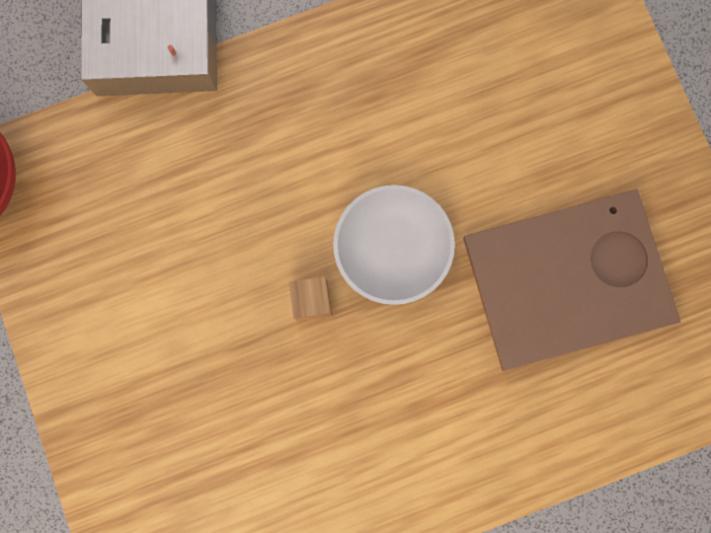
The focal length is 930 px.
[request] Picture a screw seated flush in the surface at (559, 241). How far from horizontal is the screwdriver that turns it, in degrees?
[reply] 90
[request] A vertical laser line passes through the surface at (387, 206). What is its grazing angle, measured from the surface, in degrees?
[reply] 50
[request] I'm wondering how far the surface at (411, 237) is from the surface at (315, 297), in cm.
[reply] 8.5
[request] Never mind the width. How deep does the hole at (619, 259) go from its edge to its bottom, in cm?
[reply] 0.5
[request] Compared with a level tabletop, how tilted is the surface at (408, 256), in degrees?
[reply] 0
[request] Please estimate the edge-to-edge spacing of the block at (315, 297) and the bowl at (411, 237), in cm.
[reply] 1.1
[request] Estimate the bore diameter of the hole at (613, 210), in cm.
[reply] 0.5
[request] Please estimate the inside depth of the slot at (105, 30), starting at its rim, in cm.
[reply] 1.2
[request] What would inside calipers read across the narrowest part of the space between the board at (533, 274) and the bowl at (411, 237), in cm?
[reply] 1.2
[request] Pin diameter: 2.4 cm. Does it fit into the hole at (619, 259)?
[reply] yes
